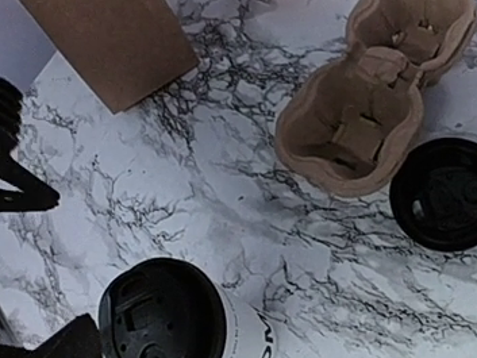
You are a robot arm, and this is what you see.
Question: Considering only the vertical axis of the image, is the brown pulp cup carrier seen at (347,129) down or up from the black lid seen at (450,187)?
Answer: up

Question: Tell me whether the black lid is left or right of the brown pulp cup carrier in the image.
Answer: right

